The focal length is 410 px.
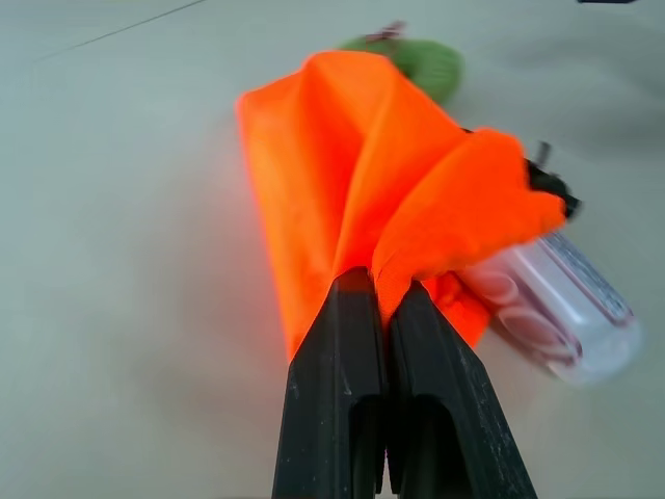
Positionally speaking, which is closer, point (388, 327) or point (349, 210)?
point (388, 327)

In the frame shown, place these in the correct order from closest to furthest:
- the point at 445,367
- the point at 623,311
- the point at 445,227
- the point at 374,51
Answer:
the point at 445,367 → the point at 445,227 → the point at 623,311 → the point at 374,51

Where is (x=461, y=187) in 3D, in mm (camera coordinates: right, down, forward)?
(31, -15, 98)

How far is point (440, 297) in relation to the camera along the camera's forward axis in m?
0.154

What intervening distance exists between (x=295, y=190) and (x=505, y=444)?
0.097 meters

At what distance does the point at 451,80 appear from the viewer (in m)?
0.218

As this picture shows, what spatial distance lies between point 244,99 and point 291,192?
0.076 m

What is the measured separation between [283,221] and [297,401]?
3.33 inches

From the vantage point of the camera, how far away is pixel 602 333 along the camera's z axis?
137 millimetres

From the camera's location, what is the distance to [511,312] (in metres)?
0.153

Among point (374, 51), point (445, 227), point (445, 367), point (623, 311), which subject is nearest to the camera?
point (445, 367)

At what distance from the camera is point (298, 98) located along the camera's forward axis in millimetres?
155

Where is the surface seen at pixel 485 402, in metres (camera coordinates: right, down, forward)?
(0.023, 0.023, 0.061)

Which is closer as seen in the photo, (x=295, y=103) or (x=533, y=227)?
(x=533, y=227)

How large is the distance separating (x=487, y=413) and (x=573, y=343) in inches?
3.89

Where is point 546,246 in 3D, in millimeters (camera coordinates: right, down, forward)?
(75, -1, 144)

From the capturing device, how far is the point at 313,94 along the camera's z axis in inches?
6.18

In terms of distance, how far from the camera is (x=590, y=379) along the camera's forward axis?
0.148 m

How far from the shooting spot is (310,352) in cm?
6.7

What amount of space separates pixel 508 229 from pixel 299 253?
0.060 metres

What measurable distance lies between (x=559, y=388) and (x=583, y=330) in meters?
0.027

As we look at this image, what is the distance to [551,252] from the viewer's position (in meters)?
0.145

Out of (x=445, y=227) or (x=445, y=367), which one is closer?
(x=445, y=367)
